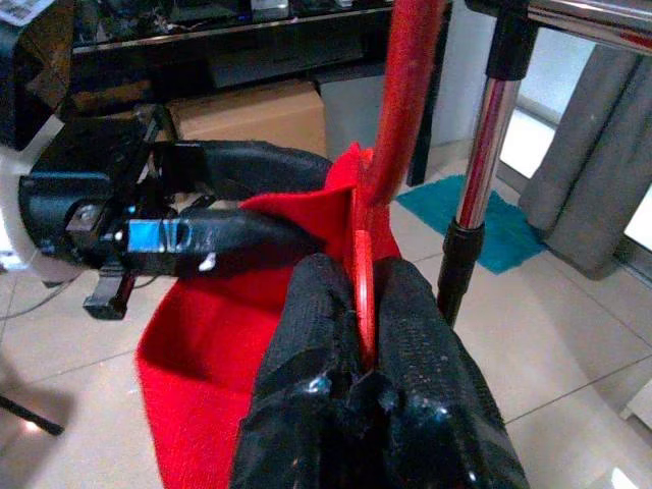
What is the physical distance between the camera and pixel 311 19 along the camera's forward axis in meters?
1.059

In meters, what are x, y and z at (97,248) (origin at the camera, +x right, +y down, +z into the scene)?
(-0.076, 0.003, 0.136)

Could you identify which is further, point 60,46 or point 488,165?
point 488,165

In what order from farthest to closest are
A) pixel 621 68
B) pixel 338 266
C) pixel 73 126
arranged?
pixel 621 68 → pixel 73 126 → pixel 338 266

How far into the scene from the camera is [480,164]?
0.329 m

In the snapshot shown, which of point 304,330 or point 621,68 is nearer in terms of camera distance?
point 304,330

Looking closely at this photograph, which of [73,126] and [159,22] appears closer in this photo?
[73,126]

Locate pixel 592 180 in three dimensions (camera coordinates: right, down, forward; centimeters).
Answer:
(66.2, -14.0, 98.7)

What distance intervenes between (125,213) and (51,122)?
51 mm

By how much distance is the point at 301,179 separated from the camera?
6.51 inches

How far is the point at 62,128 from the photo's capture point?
0.158 meters

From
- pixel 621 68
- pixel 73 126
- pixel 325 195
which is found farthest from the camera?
pixel 621 68

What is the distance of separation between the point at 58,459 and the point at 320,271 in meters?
1.128

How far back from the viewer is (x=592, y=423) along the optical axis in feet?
2.899

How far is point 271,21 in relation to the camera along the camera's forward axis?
41.36 inches

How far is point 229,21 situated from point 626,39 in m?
1.061

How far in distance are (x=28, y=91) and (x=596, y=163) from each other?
1144 millimetres

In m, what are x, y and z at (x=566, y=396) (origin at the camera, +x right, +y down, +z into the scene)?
(0.559, 0.365, 0.918)

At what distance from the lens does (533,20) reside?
0.750 feet

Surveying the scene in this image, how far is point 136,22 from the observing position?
1.027 meters

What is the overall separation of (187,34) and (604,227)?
45.36 inches

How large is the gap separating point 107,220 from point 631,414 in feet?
3.659

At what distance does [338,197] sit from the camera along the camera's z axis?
0.370 ft
